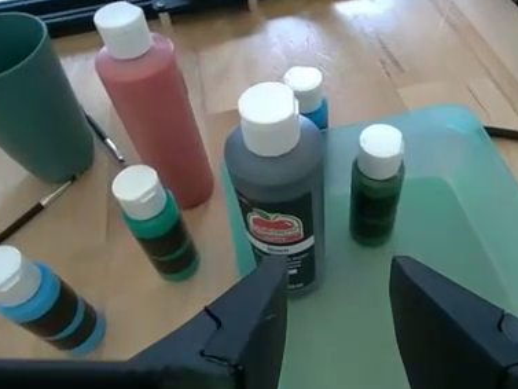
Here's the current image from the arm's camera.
Question: If the wrist camera were aimed at the dark grey bottle at pixel [272, 186], which way should it pan to aim at the green bottle at pixel [375, 186], left or right?
Answer: right

Question: If the dark grey bottle at pixel [272, 186] and the green bottle at pixel [375, 186] were swept rightward together in the camera's view, which of the green bottle at pixel [375, 186] or the dark grey bottle at pixel [272, 186] would be at the back, liable to be bumped from behind?
Answer: the dark grey bottle

